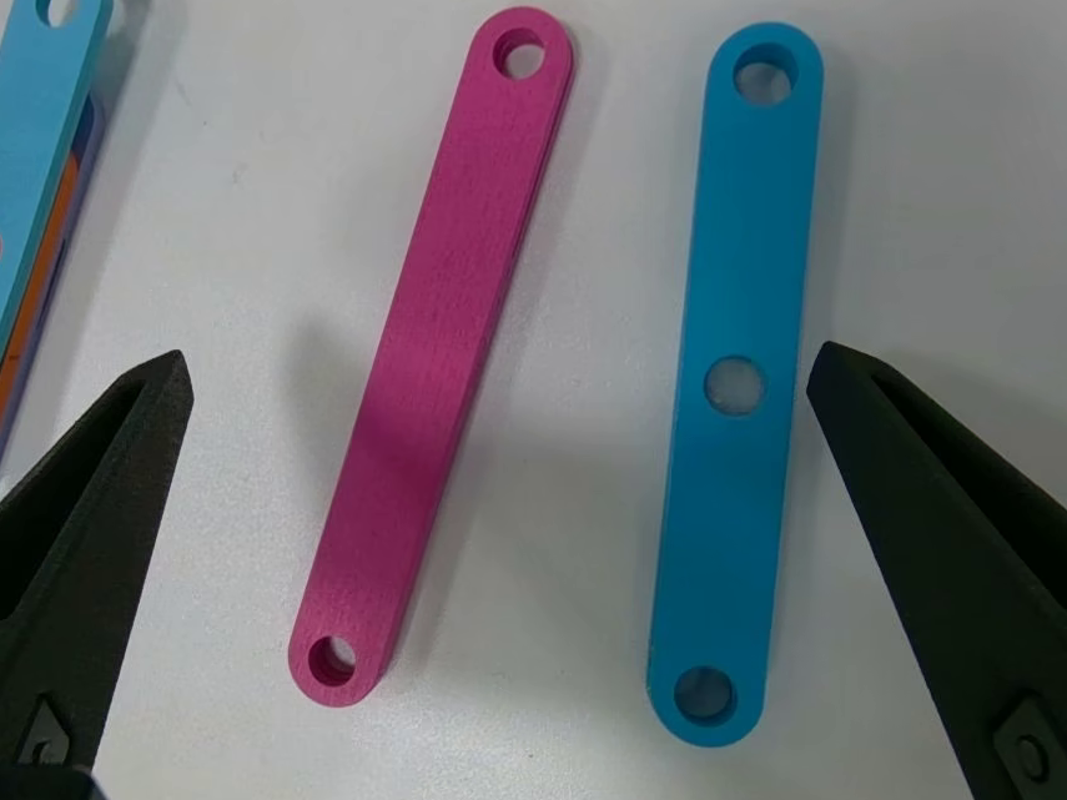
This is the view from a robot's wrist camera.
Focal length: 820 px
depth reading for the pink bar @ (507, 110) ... 14.1 centimetres
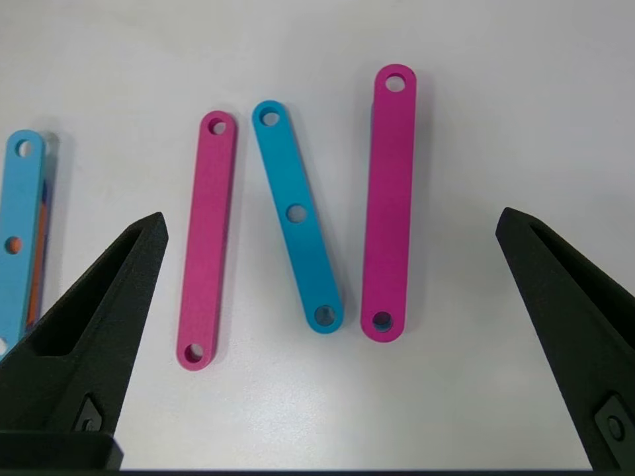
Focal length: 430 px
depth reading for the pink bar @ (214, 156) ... 21.5 centimetres
